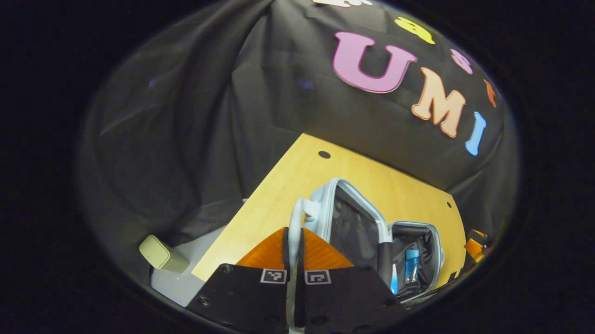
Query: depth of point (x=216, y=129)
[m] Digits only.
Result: 0.565
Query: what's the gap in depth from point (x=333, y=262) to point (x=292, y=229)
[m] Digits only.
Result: 0.049
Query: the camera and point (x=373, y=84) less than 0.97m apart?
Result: Yes.
